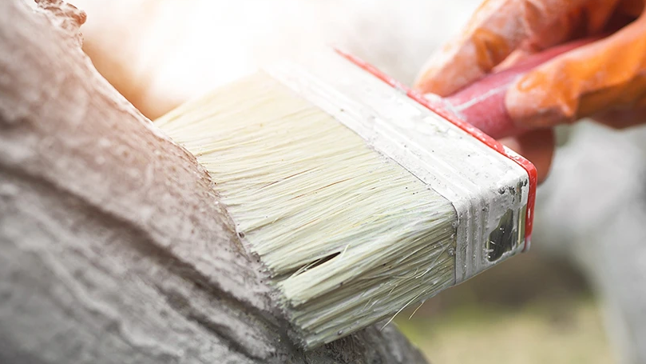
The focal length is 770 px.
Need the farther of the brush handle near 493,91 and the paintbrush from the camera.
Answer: brush handle
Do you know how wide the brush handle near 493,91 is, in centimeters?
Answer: 2.7
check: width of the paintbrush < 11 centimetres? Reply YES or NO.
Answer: YES
